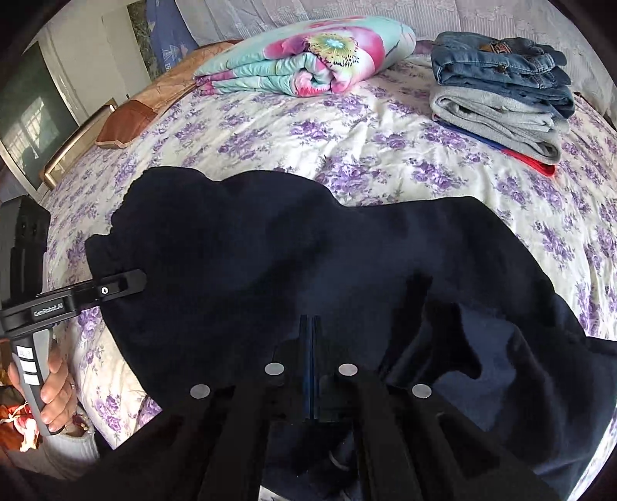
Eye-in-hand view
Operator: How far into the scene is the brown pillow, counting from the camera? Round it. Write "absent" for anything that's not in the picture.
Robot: 40 centimetres.
